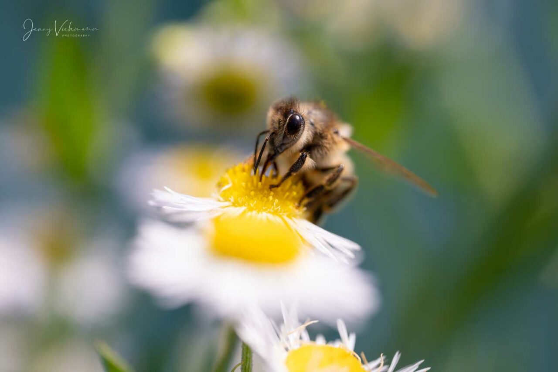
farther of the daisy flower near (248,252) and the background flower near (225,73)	the background flower
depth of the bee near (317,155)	2.8 in
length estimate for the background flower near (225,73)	0.6 in
